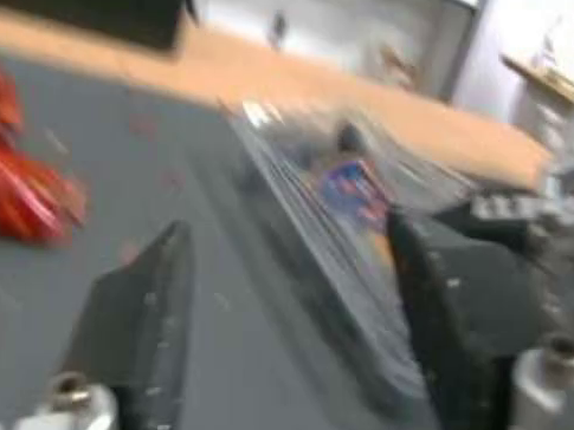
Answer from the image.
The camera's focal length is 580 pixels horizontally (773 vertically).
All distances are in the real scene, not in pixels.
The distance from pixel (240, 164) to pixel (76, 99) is 0.117 metres.
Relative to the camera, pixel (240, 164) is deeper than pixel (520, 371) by 0.323 metres.
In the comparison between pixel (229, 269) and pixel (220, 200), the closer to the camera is pixel (229, 269).
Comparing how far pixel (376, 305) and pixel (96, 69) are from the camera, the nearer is pixel (376, 305).
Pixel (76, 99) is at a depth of 0.378 metres.
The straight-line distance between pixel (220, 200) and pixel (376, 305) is 0.109 metres.
